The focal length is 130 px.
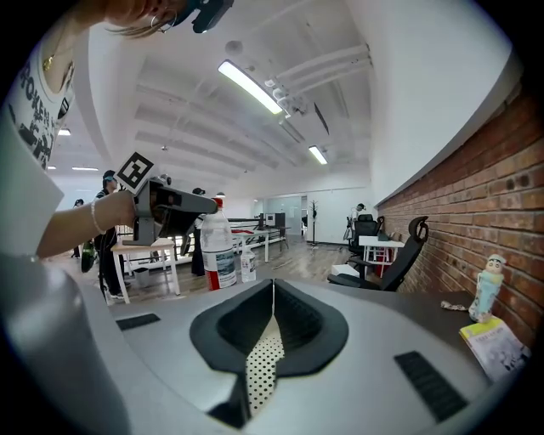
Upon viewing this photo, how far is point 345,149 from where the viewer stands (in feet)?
11.442

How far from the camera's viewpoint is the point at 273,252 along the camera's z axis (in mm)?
3897

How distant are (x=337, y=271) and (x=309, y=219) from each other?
340.3 centimetres

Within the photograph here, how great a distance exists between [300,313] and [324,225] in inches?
200.71

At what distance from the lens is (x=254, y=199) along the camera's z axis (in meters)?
5.632

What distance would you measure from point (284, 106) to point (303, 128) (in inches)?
28.20

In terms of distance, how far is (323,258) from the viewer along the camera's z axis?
3180 millimetres

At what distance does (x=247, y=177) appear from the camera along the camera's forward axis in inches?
229.23

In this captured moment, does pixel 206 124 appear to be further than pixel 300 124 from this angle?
Yes

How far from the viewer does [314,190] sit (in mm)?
5016

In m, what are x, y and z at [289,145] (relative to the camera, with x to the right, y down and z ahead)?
(0.561, -2.396, 4.022)

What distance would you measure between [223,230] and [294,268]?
2.755m

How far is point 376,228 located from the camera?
253.5 centimetres

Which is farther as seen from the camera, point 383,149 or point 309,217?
point 309,217

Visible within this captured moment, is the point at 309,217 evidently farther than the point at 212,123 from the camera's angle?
Yes

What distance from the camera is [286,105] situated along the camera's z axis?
5.339 feet

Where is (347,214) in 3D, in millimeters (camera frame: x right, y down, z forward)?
(2693, -52, 4266)
